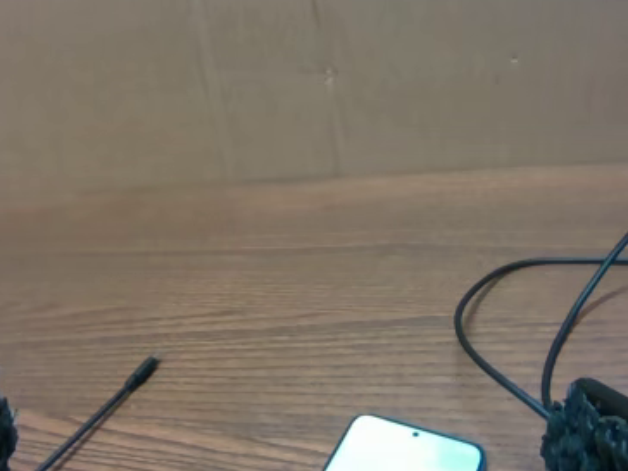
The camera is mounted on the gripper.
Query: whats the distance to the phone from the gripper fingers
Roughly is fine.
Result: 9 in
